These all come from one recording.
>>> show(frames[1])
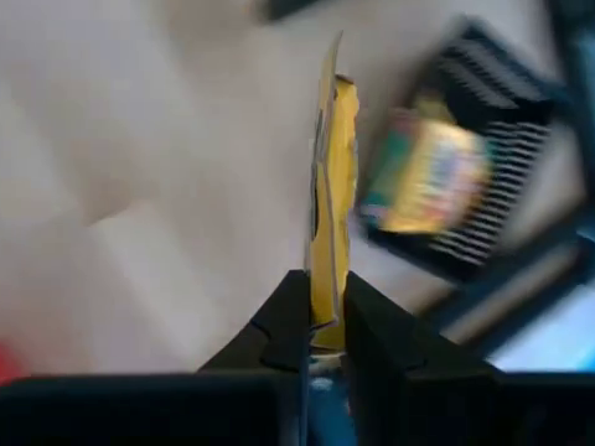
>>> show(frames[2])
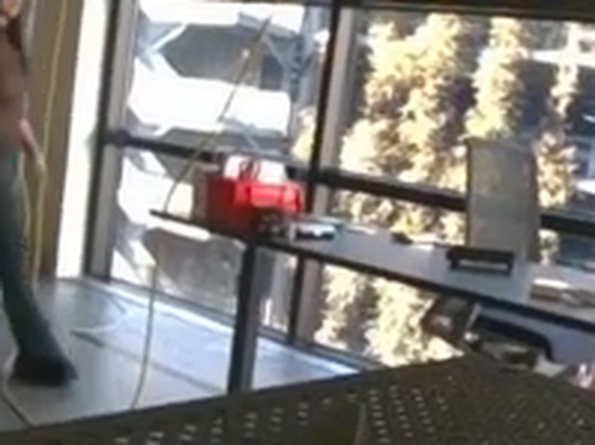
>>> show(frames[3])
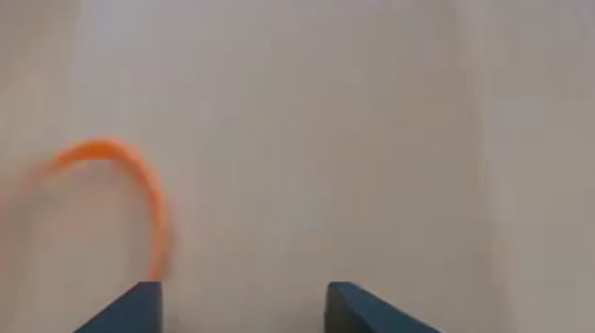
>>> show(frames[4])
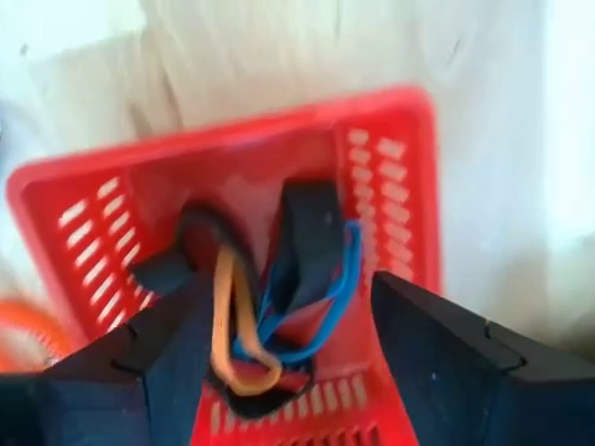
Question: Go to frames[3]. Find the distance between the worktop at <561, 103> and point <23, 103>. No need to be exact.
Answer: 0.11 meters

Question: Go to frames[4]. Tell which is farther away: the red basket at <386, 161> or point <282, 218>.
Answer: Point <282, 218>

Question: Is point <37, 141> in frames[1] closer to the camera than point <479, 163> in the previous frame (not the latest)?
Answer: No

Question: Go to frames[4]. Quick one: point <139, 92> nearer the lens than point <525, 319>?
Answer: Yes

